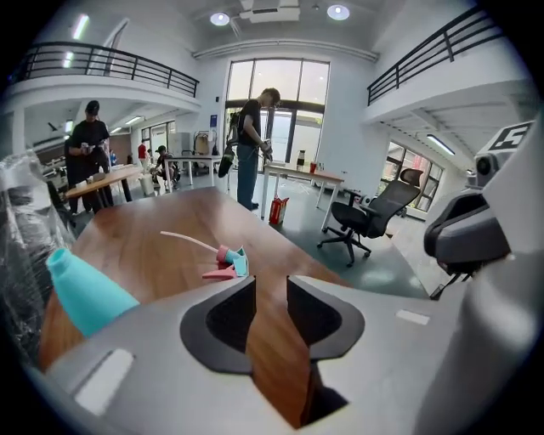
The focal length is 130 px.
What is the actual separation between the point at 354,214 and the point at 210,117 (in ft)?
17.148

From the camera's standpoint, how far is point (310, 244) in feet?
4.742

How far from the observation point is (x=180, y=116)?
3683mm

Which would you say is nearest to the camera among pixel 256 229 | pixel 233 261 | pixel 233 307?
pixel 233 307

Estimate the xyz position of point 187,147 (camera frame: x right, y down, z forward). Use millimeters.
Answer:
(-3131, -2476, 3965)

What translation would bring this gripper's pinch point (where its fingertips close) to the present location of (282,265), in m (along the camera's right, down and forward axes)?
(0.013, 0.048, 0.130)

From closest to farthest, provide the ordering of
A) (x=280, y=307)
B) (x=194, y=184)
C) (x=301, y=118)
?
(x=280, y=307)
(x=194, y=184)
(x=301, y=118)

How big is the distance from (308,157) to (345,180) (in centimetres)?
140.4

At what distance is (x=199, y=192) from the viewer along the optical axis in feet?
1.764

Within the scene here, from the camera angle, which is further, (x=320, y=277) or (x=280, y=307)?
(x=320, y=277)

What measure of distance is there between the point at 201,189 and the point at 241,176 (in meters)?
0.974

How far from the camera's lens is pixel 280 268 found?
23.3cm

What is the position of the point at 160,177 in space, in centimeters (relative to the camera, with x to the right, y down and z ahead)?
(-274.6, -88.6, 252.3)

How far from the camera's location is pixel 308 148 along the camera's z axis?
3.867m

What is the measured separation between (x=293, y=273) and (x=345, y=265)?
1264 millimetres

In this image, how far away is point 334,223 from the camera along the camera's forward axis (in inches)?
74.58

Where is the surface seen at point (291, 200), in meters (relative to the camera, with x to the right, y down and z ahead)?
(0.401, -0.287, 2.629)

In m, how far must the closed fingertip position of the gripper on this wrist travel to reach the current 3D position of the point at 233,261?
0.132

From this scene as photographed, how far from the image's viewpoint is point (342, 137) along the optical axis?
10.569ft

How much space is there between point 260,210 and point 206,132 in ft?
12.906

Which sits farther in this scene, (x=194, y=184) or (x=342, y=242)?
(x=194, y=184)

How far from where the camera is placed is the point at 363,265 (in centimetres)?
117.0

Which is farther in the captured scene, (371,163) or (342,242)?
(371,163)

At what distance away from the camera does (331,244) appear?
1.472 metres

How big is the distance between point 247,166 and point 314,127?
350.3cm

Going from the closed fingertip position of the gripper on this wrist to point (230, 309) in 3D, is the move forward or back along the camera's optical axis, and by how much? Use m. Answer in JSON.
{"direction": "back", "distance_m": 0.039}

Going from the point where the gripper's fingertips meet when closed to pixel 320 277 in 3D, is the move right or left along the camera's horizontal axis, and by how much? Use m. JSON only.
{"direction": "right", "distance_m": 0.085}
